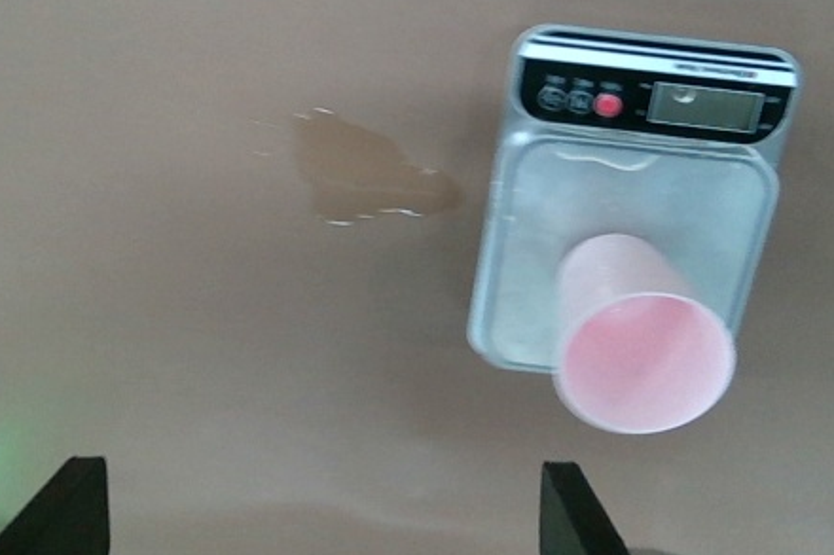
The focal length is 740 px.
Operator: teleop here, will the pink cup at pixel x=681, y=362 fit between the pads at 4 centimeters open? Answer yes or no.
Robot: no
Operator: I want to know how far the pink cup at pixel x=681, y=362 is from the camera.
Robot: 33.9 centimeters
